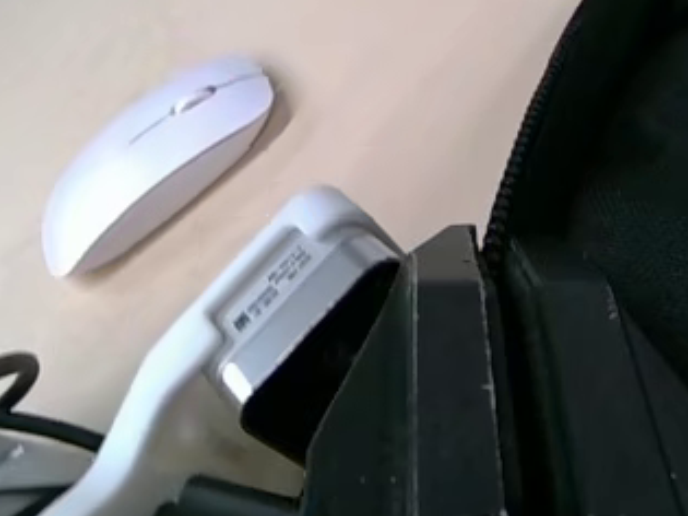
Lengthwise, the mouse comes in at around 0.104 metres.
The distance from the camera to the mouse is 0.310 metres.
